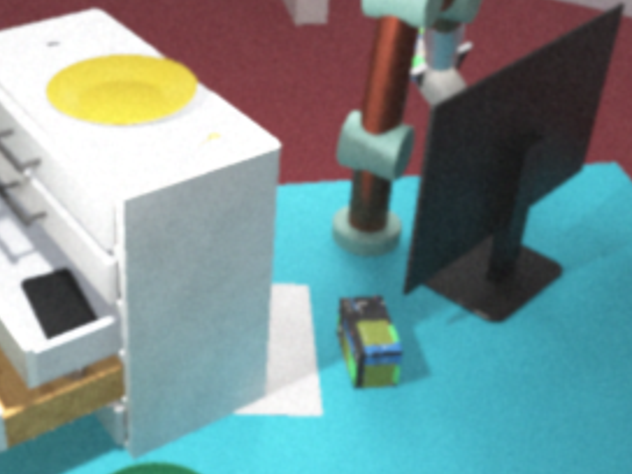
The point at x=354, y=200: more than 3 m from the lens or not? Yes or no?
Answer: No
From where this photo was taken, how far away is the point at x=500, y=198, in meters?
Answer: 1.67
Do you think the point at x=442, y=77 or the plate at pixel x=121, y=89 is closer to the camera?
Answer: plate at pixel x=121, y=89
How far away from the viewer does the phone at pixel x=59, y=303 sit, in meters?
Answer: 1.35
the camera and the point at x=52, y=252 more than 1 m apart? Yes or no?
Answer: Yes
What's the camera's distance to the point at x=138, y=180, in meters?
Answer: 1.18
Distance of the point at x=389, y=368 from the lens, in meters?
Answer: 1.53
